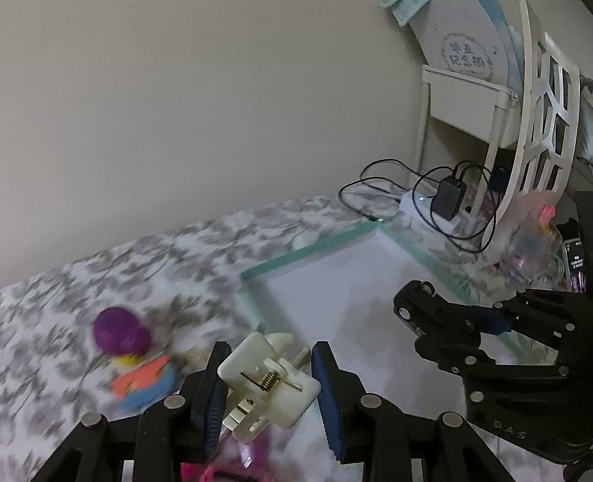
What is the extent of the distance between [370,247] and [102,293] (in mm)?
410

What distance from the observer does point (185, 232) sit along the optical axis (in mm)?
449

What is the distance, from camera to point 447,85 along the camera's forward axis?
0.449m

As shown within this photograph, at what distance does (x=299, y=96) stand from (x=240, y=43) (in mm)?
146

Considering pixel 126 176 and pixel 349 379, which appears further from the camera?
pixel 126 176

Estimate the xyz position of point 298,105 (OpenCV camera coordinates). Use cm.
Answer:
(0.8, -25.0, 47.2)

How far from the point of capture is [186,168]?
1.478 ft

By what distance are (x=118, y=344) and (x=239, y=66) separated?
1.442 ft

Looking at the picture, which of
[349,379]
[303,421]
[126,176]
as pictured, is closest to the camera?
[349,379]

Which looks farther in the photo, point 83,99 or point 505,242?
point 505,242

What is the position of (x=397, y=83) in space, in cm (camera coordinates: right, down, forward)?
(22.2, -34.3, 50.6)

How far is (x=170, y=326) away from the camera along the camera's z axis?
0.299 metres

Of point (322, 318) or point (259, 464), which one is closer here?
point (259, 464)

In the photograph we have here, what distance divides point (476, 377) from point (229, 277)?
0.313m

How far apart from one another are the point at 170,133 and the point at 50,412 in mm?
447

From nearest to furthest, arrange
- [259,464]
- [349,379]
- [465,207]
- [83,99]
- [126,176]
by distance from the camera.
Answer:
[349,379] → [259,464] → [83,99] → [126,176] → [465,207]

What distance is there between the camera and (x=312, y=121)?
500 mm

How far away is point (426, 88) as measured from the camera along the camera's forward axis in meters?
0.506

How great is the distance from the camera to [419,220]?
481 mm

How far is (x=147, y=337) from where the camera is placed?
0.788 feet

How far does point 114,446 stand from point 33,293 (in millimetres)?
508

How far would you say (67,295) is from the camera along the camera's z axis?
13.05 inches

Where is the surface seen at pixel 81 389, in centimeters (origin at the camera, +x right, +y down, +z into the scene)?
(-24.7, 16.4, 21.5)
